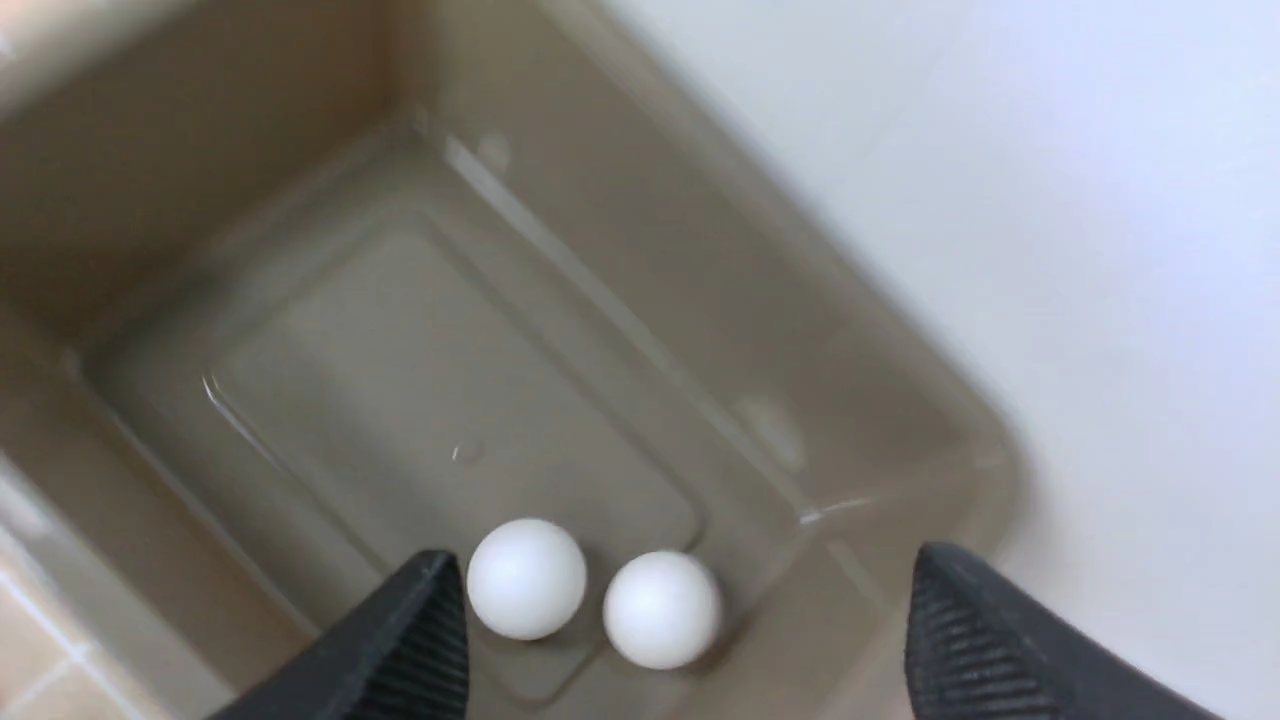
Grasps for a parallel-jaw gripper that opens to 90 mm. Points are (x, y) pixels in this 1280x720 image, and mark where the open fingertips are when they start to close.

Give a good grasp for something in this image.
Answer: [[623, 701], [645, 526]]

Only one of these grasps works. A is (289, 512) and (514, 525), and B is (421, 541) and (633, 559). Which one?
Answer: B

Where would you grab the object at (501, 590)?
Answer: [[463, 519], [588, 644]]

